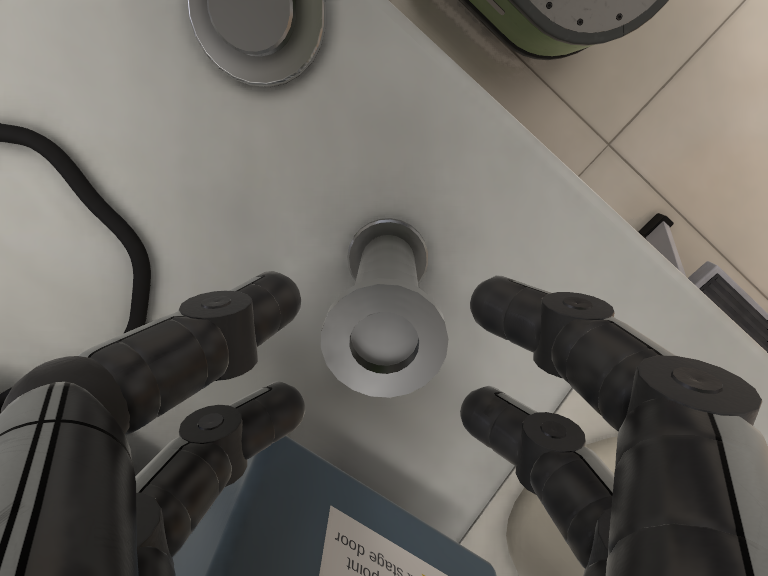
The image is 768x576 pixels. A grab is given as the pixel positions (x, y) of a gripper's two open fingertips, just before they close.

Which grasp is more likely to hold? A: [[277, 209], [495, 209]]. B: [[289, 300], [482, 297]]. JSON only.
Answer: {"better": "B", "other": "slips"}

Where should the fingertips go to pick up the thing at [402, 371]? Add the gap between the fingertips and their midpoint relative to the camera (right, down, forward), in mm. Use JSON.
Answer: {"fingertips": [[302, 299], [467, 307]], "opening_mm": 62, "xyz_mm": [0, 6, 167]}

